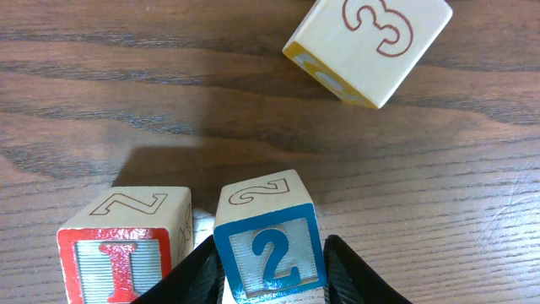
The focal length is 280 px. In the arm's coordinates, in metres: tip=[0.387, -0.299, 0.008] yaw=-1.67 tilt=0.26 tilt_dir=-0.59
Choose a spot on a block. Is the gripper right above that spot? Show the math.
Block: at (360, 40)
Where the gripper would land: (269, 249)
Error right in the image ~ 0.020 m
Error up in the image ~ 0.066 m
Image right, in the arm's axes = (cos(yaw), sin(yaw)) = (cos(-1.67), sin(-1.67)) = (-0.099, -0.995)
Image up, in the arm's axes = (-sin(yaw), cos(yaw)) = (0.995, -0.099)
Move = error right * image right + error up * image up = 0.020 * (-0.099, -0.995) + 0.066 * (0.995, -0.099) = (0.064, -0.026) m
New position = tip + move = (0.387, -0.299) + (0.064, -0.026) = (0.451, -0.325) m
Length of the move = sqrt(0.064**2 + (-0.026)**2) = 0.069 m
Lined up (within 0.02 m)? 0.069 >= 0.02, so no
